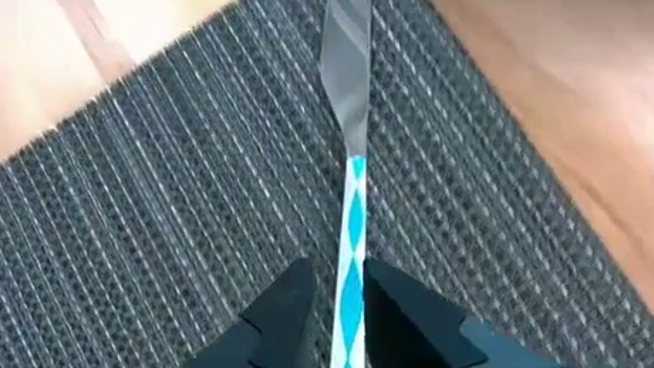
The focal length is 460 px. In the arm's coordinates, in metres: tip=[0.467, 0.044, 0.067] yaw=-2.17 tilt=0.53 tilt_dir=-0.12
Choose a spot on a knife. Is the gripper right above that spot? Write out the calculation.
Knife: at (350, 219)
Where the gripper would land: (379, 272)
Error right in the picture ≈ -0.011 m
Error up in the picture ≈ 0.019 m
Picture right, in the arm's axes = (cos(yaw), sin(yaw)) = (cos(-2.17), sin(-2.17)) = (-0.564, -0.826)
Picture up, in the arm's axes = (-sin(yaw), cos(yaw)) = (0.826, -0.564)
Move = error right · picture right + error up · picture up = -0.011 · (-0.564, -0.826) + 0.019 · (0.826, -0.564) = (0.022, -0.002) m
Goal = tip + move = (0.467, 0.044) + (0.022, -0.002) = (0.489, 0.042) m
Distance to move = √(0.022² + (-0.002)²) = 0.022 m
Lined up (within 0.02 m)? 0.022 ≥ 0.02, so no
